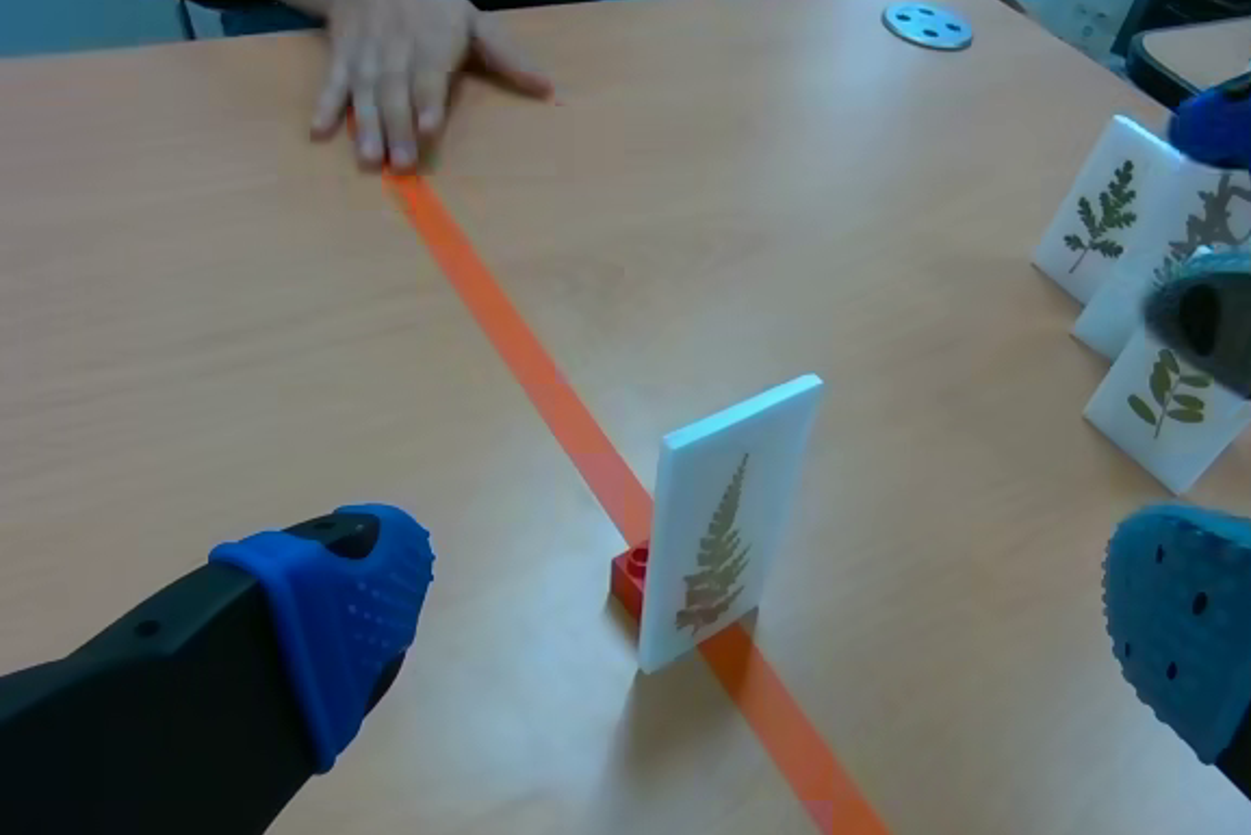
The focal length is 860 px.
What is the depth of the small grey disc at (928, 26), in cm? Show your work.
Physical size ~ 7.3 cm
Edge pixels: (882, 17), (972, 35)
Apparent size = sqrt((972 - 882)**2 + (35 - 17)**2) = 92 px
Distance = focal length * physical size / apparent size = 860 * 7.3 / 92 = 68.2 cm
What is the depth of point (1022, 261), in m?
0.50
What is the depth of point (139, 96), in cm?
45.5
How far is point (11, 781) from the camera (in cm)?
5.9
